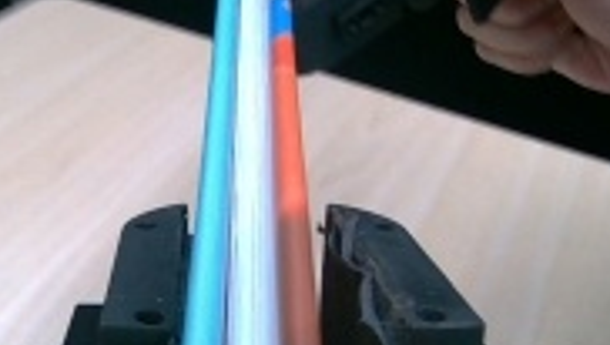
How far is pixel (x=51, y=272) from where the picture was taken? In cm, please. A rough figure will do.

~40 cm.

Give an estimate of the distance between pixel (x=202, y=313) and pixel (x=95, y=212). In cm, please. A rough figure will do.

~39 cm.

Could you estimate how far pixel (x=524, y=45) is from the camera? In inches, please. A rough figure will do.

~12 in.

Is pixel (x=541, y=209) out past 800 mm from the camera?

No.

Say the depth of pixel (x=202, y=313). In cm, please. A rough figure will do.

~8 cm.

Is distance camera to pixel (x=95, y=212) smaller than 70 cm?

Yes.

